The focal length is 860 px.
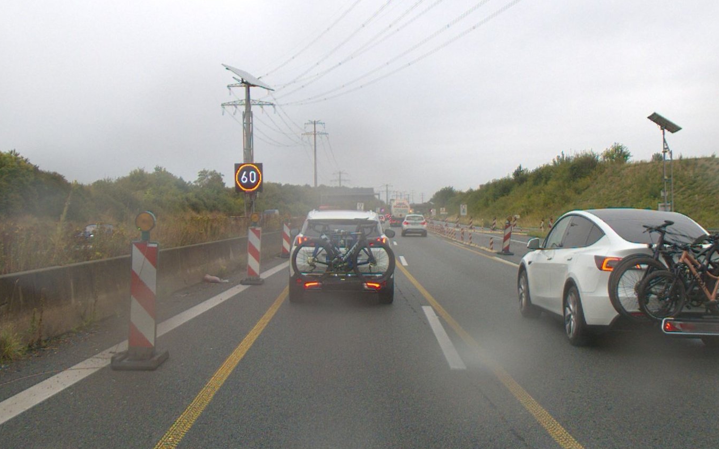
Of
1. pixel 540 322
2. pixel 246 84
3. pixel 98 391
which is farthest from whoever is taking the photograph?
pixel 246 84

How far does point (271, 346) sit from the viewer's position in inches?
390

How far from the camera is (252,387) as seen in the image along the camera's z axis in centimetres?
756

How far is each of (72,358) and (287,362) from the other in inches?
88.5

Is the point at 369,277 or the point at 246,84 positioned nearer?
the point at 369,277

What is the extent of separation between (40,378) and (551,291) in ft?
22.4

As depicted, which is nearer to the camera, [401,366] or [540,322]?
[401,366]

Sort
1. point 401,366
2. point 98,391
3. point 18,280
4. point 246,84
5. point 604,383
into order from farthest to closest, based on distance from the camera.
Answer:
point 246,84
point 18,280
point 401,366
point 604,383
point 98,391

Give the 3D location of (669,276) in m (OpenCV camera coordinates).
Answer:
(3.18, 0.51, 8.89)

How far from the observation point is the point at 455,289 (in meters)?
17.9

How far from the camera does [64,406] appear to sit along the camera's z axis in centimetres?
671

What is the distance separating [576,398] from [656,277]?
7.36 feet

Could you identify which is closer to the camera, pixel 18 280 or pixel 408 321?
pixel 18 280

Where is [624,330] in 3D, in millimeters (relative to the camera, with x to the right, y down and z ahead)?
(2792, 1063, 9129)

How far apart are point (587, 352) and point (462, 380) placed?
2.34m

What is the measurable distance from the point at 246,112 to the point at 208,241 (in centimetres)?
1412

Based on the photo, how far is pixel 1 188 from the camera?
70866mm

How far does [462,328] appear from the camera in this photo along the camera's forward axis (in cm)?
1165

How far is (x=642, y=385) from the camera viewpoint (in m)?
8.52

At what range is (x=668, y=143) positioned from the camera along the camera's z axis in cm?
4316

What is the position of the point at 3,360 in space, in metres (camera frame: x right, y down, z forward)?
(-3.54, 1.29, 8.49)

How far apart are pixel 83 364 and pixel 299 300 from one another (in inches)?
206

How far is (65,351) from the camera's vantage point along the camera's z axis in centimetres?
946
